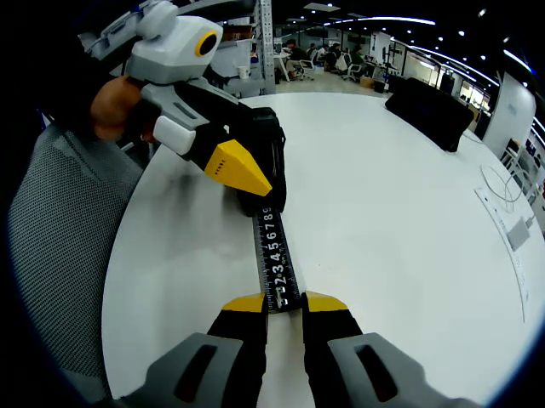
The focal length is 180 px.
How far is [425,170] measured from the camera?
0.21m

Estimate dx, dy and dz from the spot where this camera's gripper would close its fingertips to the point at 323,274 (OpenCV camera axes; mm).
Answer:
(30, -10, 7)

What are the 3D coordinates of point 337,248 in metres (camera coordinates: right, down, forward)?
(0.049, 0.034, 0.146)

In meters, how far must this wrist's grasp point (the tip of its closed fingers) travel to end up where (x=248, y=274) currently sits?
0.03

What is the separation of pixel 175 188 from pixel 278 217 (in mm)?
149

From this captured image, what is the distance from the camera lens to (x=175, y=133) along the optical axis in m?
0.11

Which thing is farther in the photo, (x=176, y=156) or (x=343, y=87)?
(x=343, y=87)

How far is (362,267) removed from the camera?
0.13 meters

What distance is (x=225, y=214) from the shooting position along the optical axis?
17.5 cm

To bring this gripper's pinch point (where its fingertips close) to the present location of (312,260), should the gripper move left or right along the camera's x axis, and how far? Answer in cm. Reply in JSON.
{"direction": "right", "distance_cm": 2.2}

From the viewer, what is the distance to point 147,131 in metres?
0.12

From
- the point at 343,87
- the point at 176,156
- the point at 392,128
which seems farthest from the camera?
the point at 343,87

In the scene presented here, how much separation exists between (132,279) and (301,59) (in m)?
4.85

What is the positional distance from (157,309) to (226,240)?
0.10m

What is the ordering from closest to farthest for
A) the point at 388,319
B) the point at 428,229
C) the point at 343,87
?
1. the point at 388,319
2. the point at 428,229
3. the point at 343,87

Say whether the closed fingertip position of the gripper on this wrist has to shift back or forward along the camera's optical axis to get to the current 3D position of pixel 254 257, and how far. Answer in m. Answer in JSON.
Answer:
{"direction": "forward", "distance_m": 0.019}

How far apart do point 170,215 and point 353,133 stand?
0.987ft

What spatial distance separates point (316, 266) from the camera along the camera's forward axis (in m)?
0.14

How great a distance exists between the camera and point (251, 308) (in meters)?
0.08

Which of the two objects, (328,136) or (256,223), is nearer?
(256,223)

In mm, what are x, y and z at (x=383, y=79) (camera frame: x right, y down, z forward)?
(2751, -3430, 3269)

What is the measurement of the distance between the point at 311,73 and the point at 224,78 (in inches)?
157.33

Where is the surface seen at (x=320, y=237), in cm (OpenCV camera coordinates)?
(3.6, 2.5, 15.4)

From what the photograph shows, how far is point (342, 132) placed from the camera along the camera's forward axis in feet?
0.90

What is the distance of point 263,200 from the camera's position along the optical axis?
155 millimetres

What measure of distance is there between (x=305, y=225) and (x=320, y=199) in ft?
0.12

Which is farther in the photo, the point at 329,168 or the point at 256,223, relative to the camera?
the point at 329,168
